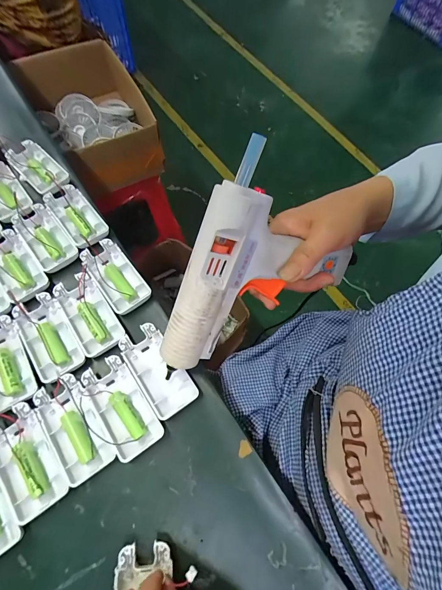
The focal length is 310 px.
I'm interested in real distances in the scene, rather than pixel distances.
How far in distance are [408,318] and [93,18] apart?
75.52 inches

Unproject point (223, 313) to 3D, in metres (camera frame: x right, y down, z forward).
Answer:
(0.003, 0.017, 0.284)

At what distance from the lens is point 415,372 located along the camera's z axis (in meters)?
0.209

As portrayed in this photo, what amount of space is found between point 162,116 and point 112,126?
782 millimetres

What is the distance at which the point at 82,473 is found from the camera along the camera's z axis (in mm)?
277

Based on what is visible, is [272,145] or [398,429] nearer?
[398,429]

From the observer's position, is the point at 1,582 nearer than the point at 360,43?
Yes

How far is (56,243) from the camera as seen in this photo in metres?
0.373

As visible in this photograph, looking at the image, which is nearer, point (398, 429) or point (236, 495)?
point (398, 429)

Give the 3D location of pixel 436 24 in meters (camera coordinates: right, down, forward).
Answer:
(1.245, -1.564, 1.786)

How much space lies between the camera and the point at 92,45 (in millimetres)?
721

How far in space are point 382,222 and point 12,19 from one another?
105.5 cm

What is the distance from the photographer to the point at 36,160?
0.428 meters

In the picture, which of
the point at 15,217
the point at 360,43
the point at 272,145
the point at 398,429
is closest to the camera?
the point at 398,429

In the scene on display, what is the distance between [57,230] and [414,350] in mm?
392

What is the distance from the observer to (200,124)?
1.656m

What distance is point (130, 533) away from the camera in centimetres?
26.8

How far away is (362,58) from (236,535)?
194.1 cm

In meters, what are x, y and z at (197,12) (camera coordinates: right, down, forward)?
(-0.140, -1.684, 1.840)

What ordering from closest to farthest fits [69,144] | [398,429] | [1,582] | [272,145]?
[398,429] → [1,582] → [69,144] → [272,145]

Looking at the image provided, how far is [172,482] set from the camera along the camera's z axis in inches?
11.27

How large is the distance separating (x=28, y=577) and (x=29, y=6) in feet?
3.834

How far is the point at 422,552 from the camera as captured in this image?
0.182 m
